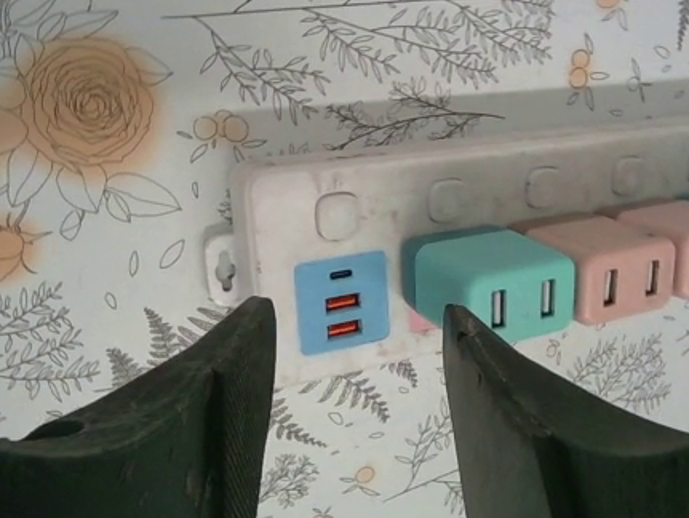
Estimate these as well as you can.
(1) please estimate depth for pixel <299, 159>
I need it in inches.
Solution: Somewhere near 8.6 in.
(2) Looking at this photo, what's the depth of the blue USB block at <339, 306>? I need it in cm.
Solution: The blue USB block at <339, 306> sits about 22.2 cm away.
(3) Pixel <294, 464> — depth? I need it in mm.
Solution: Roughly 266 mm from the viewpoint.
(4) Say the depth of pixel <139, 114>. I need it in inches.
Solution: I'd say 8.2 in.
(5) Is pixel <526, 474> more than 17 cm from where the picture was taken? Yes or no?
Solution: No
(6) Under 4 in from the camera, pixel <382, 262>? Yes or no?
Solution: No
